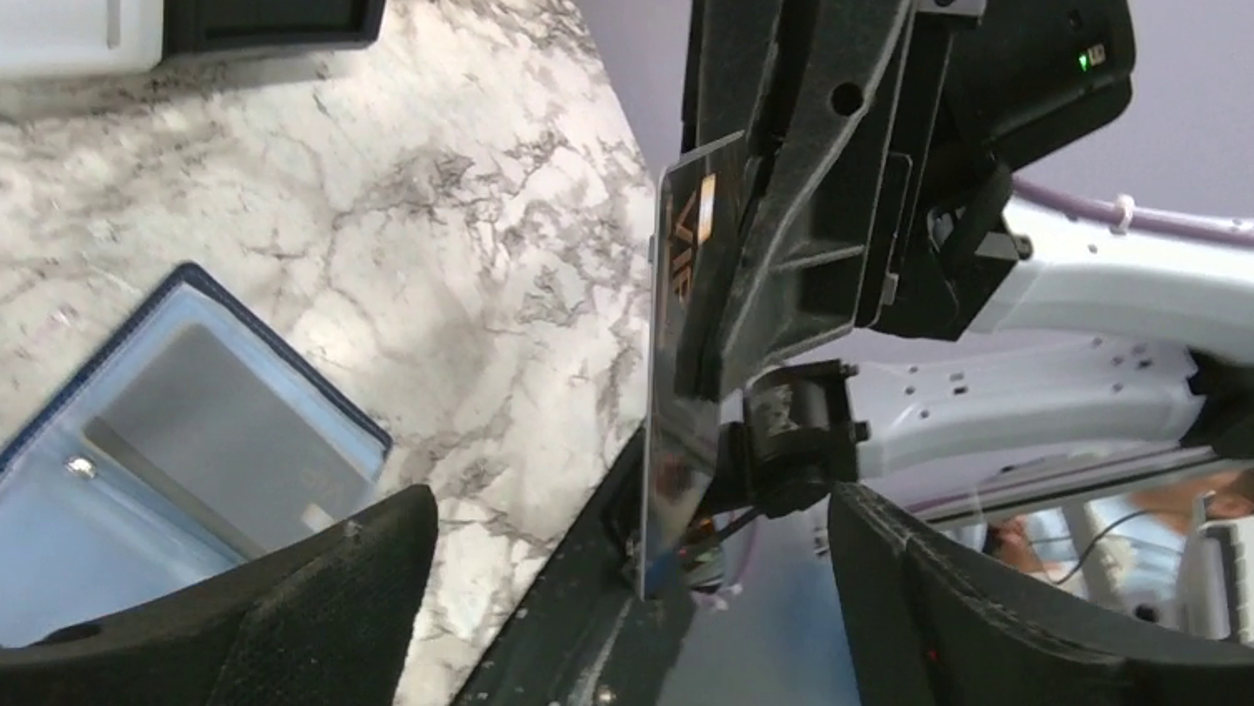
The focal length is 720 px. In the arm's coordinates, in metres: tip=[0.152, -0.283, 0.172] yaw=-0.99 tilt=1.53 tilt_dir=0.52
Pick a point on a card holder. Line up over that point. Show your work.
Card holder: pixel (195, 453)
Spot straight below the gripper: (166, 629)
Error right in the picture ≈ -0.017 m (measured parallel to the ground, though from here the point appears right of the landing spot)
Error up in the picture ≈ 0.049 m
Picture right, in the arm's axes = (cos(yaw), sin(yaw)) = (cos(-0.99), sin(-0.99)) = (0.549, -0.836)
Picture up, in the arm's axes = (-sin(yaw), cos(yaw)) = (0.836, 0.549)
Move = error right × picture right + error up × picture up = -0.017 × (0.549, -0.836) + 0.049 × (0.836, 0.549) = (0.032, 0.041) m
Target = tip + move = (0.152, -0.283) + (0.032, 0.041) = (0.184, -0.242) m
Distance to move = √(0.032² + 0.041²) = 0.052 m
Lined up to begin with (within 0.02 m)? 0.052 ≥ 0.02, so no
